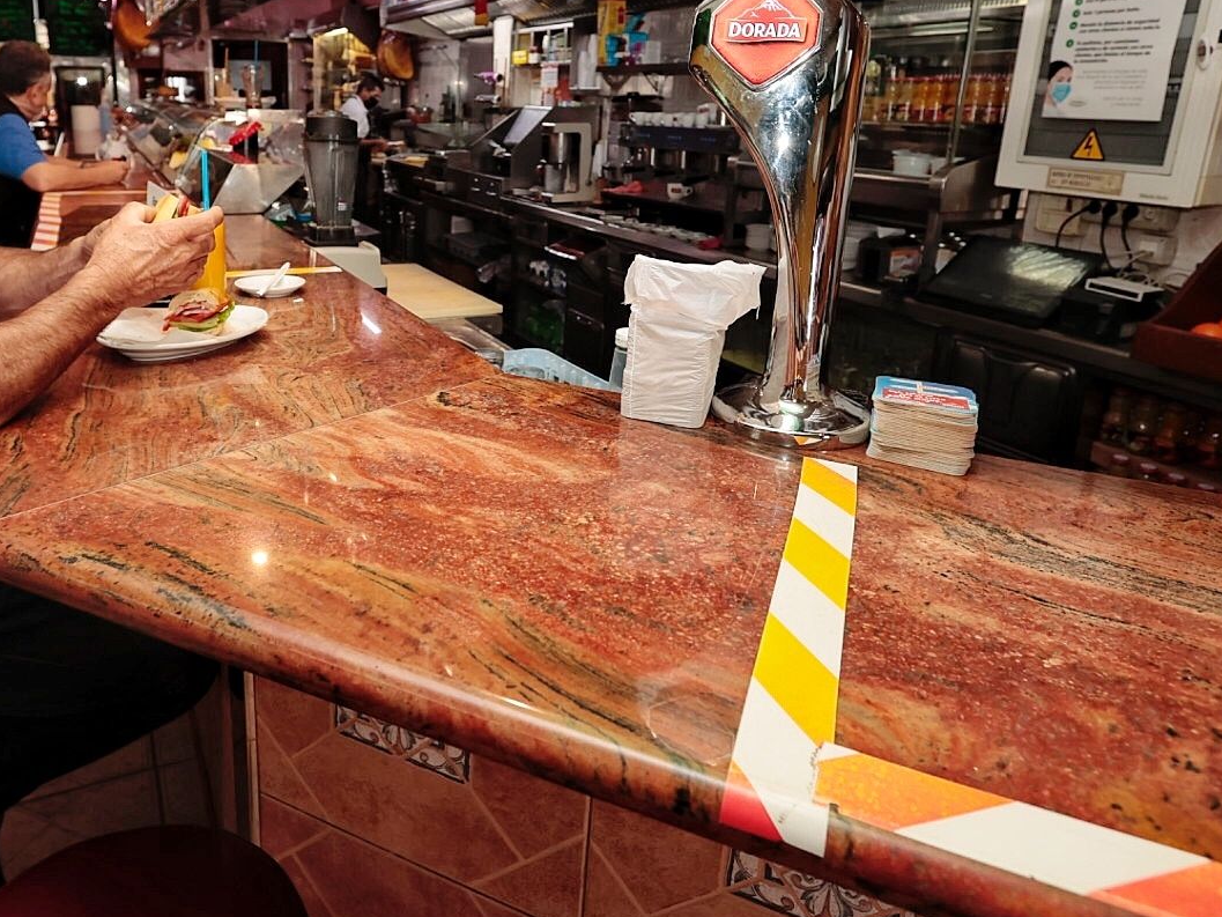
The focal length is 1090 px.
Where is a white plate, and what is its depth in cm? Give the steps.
Position in the image: (175, 342)
Edge pixels: (96, 340), (268, 320)
Size in the image = √((268 - 96)² + (340 - 320)²) = 173 px
True size ≈ 18.8 cm
Distance from the camera = focal length · true size / size in the image = 1090 · 18.8 / 173 = 118.5 cm
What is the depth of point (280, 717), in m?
0.931
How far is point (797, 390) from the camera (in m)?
0.960
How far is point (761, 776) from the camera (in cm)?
54.5
